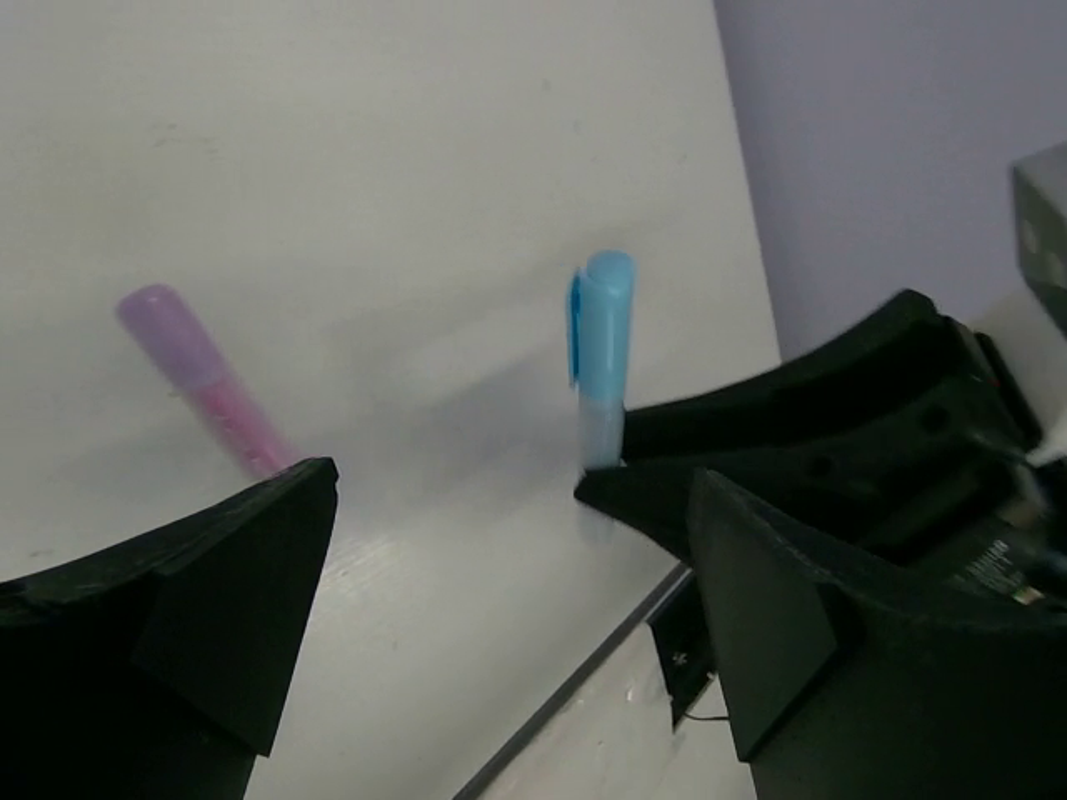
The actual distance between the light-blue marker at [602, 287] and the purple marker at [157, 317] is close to 19 cm.
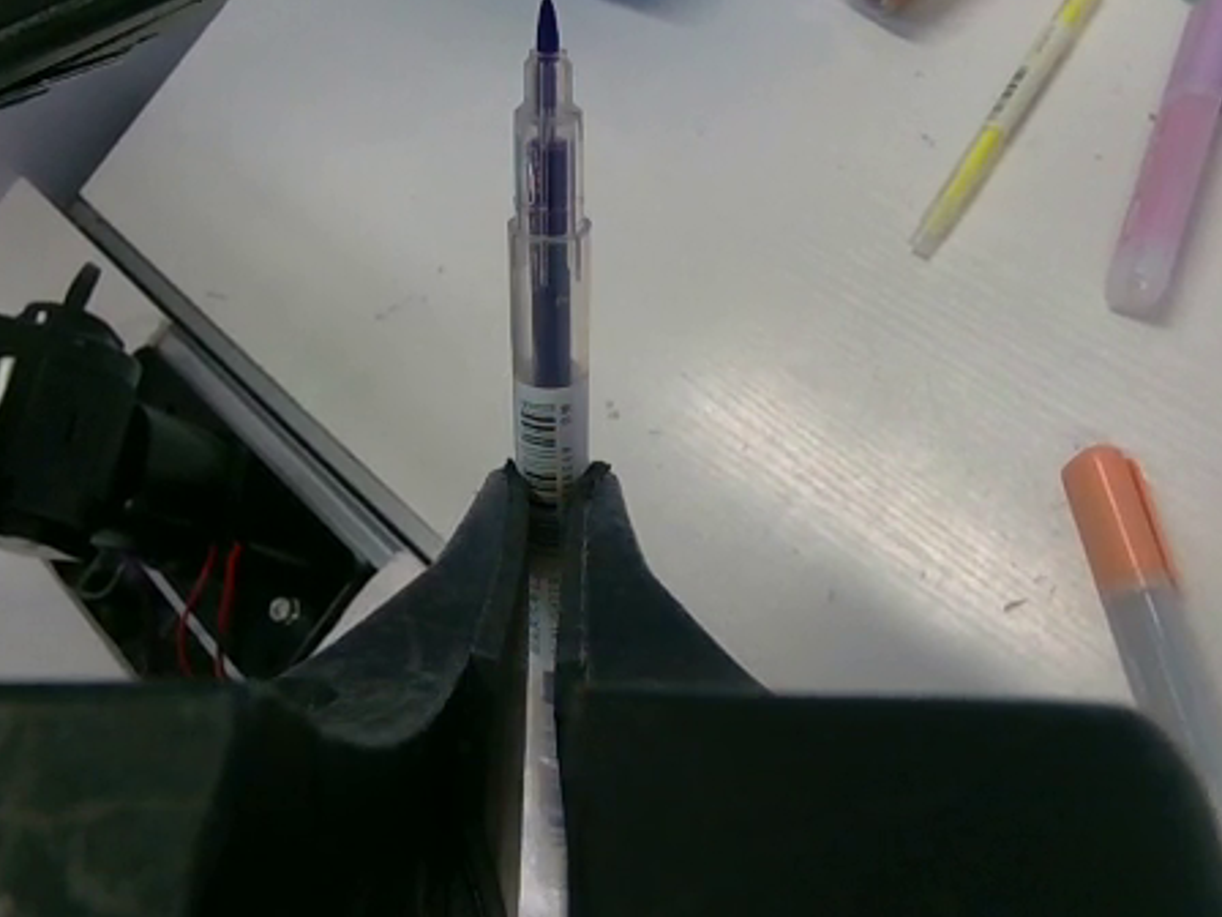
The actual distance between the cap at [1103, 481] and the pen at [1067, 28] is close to 18 cm.
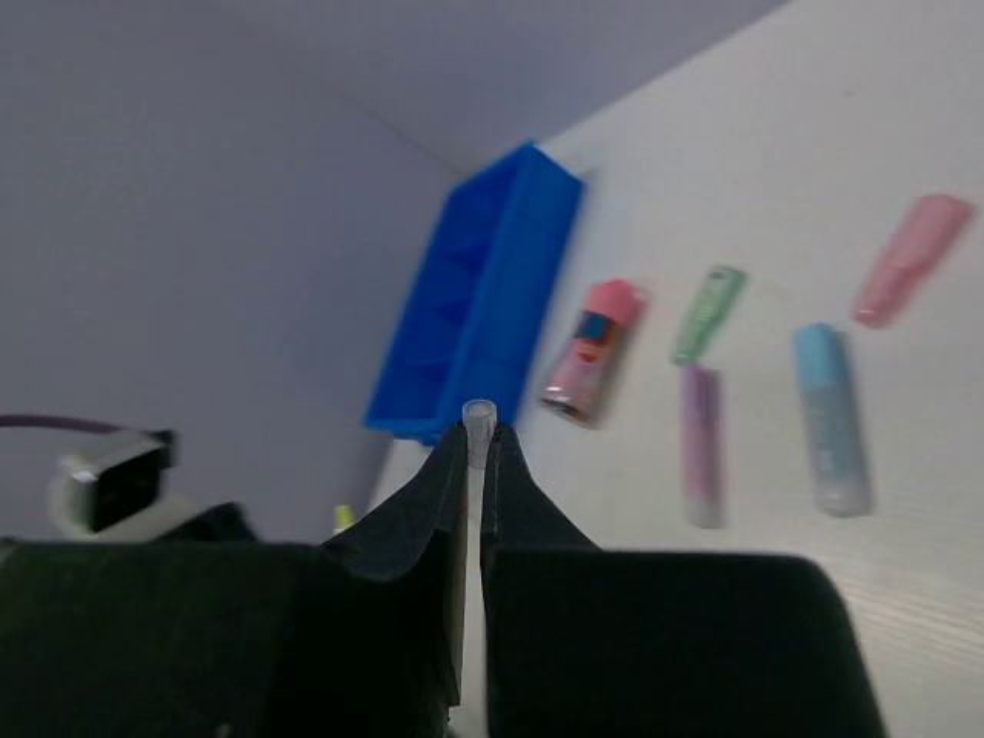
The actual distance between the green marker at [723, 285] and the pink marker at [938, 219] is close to 14 cm.
